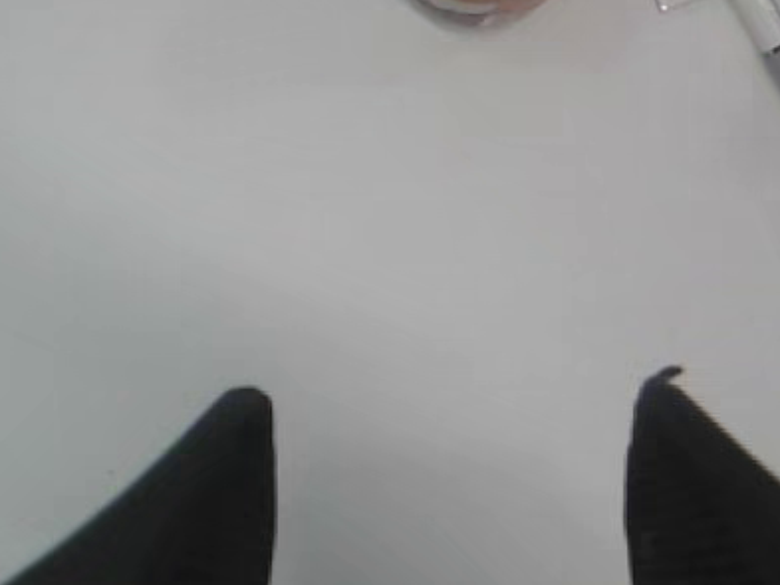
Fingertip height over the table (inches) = 7.8
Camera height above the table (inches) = 12.5
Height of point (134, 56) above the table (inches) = 0.0
